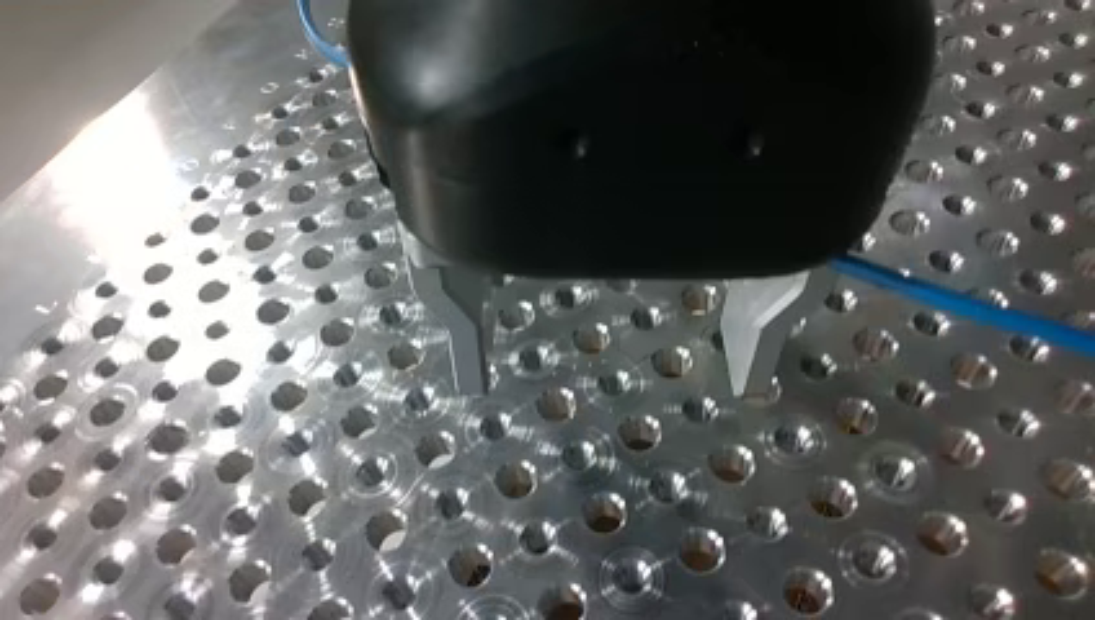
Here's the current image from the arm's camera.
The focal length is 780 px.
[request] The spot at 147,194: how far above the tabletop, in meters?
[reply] 0.000 meters.
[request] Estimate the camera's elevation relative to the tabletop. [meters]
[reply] 0.149 meters.
